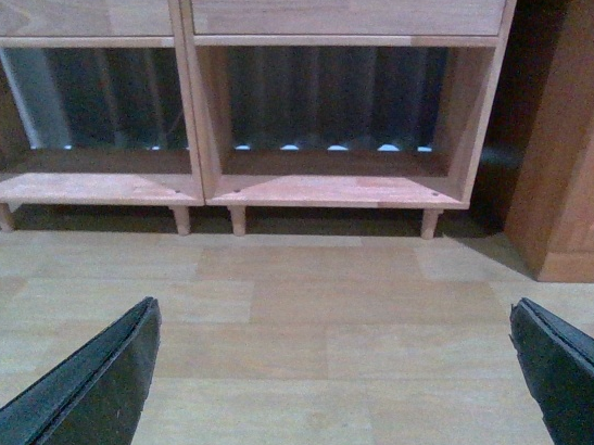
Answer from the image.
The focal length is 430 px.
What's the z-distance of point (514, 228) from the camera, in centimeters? Somewhere near 102.0 centimeters.
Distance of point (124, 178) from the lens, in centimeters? 111.5 centimeters or so.
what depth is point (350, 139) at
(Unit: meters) 1.252 meters.
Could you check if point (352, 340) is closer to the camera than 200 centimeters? yes
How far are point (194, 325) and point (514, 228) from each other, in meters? About 0.758 meters apart.
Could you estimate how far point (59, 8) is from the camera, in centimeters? About 79.2 centimeters from the camera.
